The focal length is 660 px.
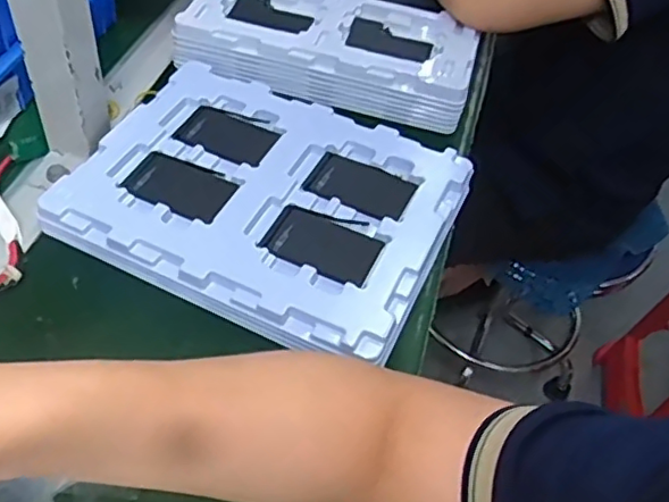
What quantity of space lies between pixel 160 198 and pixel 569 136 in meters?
0.517

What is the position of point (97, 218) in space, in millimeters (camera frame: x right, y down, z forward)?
(-175, -24, 477)

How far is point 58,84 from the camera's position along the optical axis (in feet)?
1.592

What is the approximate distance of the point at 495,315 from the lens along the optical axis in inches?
49.42

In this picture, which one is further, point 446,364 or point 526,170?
point 446,364

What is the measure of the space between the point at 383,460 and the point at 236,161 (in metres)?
0.288

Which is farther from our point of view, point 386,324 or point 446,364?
point 446,364

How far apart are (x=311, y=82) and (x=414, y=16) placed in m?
0.128

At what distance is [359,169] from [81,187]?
220 mm

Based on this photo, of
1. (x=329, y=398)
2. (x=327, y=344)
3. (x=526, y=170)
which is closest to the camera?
(x=329, y=398)

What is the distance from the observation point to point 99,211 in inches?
18.91

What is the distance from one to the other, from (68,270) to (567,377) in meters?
1.008

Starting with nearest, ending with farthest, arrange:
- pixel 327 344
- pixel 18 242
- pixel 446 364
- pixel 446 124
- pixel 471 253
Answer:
pixel 327 344 → pixel 18 242 → pixel 446 124 → pixel 471 253 → pixel 446 364

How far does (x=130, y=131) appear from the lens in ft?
1.772

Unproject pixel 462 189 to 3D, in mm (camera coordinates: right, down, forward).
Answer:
(103, -50, 543)

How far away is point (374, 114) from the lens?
0.619 m

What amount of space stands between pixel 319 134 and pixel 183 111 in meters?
0.120

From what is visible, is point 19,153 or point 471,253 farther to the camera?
point 471,253

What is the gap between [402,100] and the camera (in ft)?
1.986

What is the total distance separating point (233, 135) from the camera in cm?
55.2

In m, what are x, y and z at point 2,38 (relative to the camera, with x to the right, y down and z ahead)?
(-0.269, -0.173, 0.520)

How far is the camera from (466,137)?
2.080 ft

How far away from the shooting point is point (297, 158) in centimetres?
53.6
